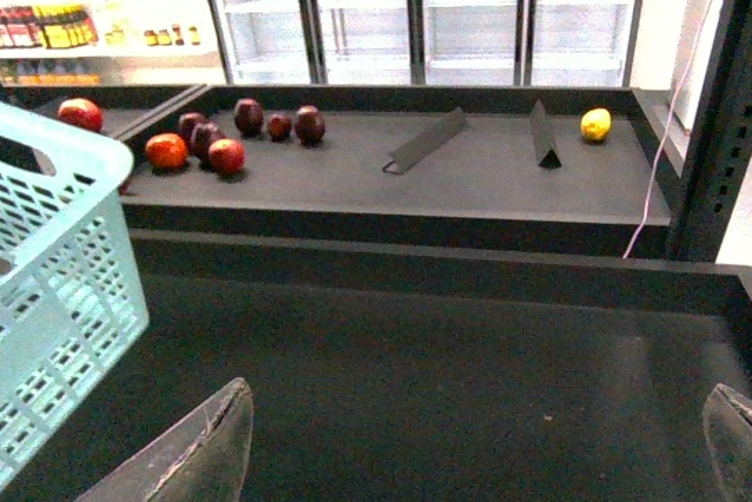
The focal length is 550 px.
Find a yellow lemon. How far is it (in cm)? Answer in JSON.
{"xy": [593, 123], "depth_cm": 130.2}
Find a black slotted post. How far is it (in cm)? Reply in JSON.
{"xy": [729, 91], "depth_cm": 65.1}
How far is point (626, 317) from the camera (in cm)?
76.7
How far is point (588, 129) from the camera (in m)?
1.314
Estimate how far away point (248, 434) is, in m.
0.102
